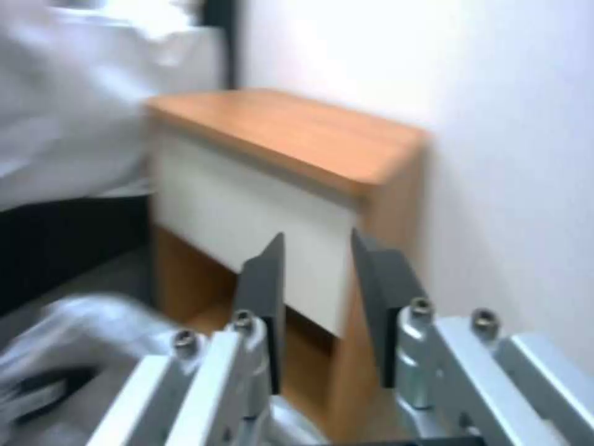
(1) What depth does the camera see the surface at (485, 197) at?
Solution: 54.2 centimeters.
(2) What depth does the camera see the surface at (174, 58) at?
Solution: 56.7 centimeters.
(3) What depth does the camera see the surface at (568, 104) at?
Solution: 45.4 centimeters.
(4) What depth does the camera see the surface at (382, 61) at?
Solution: 58.3 centimeters.
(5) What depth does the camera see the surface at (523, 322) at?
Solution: 55.5 centimeters.
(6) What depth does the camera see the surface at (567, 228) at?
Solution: 48.9 centimeters.
